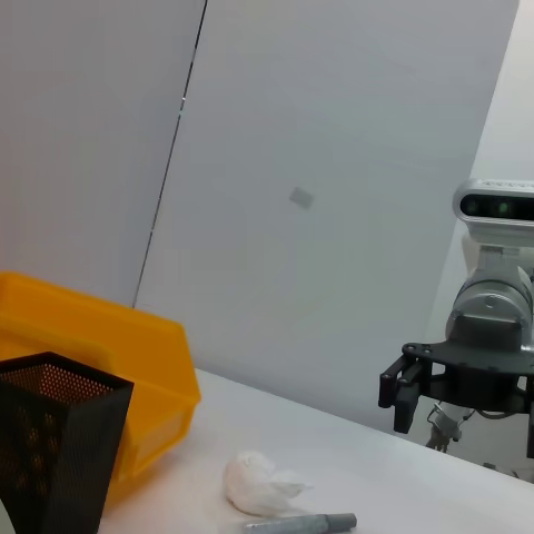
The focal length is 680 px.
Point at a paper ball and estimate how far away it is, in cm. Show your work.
Location: (258, 484)
Endpoints: (225, 466), (290, 505)
Apparent span = √((290 − 225)² + (505 − 466)²) = 76 px
Physical span ≈ 6.6 cm
Depth = focal length × physical span / apparent span = 680 × 6.6 / 76 = 59.1 cm
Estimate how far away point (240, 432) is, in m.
0.74
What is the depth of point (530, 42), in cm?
246.2
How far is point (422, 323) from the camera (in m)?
0.89
